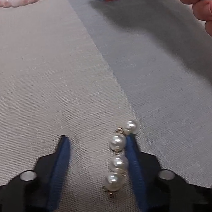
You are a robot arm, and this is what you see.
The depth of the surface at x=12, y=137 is 11.4 cm.
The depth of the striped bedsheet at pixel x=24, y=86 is 13.4 cm.
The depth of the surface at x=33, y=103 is 12.8 cm.
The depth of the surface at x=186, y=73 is 15.6 cm.
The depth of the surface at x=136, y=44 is 16.7 cm.
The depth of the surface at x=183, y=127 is 12.8 cm.
